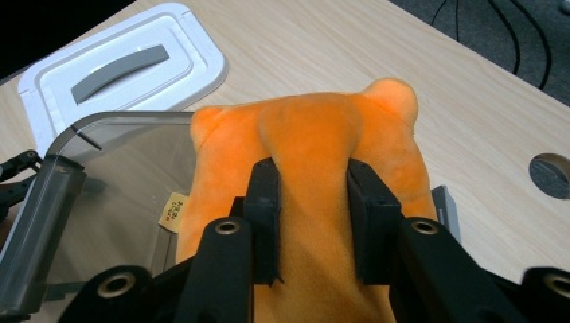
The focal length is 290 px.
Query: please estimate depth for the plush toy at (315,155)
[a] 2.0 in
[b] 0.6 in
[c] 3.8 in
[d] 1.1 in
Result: c
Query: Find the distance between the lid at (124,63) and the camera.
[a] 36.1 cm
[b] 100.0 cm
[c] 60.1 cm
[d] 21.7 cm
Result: a
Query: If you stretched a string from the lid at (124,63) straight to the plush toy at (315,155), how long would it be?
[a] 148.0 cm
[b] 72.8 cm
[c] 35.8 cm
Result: c
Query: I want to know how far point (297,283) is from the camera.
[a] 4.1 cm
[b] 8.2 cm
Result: b
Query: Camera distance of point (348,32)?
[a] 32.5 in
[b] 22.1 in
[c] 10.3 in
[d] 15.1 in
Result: d
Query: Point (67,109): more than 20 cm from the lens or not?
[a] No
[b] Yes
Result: b
